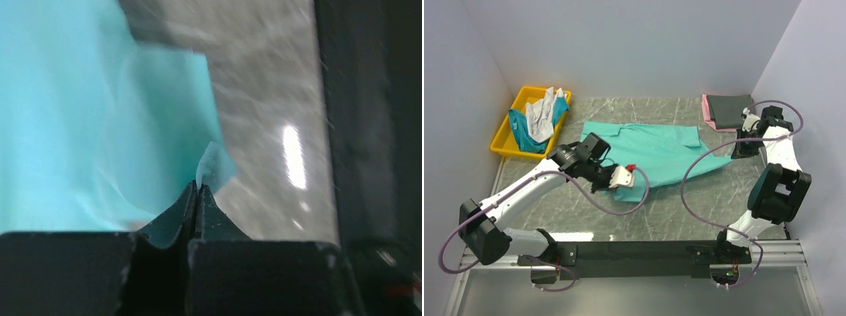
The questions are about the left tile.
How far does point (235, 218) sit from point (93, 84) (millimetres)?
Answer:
Estimated: 229 mm.
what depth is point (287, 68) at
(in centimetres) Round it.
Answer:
I'd estimate 28 cm.
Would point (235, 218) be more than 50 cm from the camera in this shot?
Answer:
No
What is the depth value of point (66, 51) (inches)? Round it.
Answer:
Close to 11 in.
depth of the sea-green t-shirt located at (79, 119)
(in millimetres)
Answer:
Somewhere near 301 mm.
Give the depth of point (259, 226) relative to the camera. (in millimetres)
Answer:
Point (259, 226) sits about 317 mm away.
